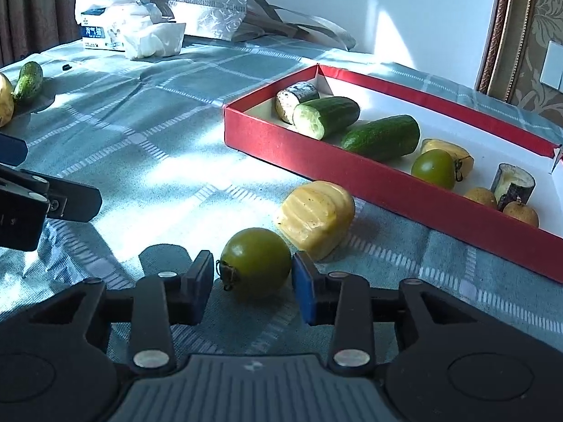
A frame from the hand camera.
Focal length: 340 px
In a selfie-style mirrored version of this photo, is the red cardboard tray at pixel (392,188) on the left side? Yes
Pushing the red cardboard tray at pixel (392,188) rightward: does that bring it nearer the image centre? No
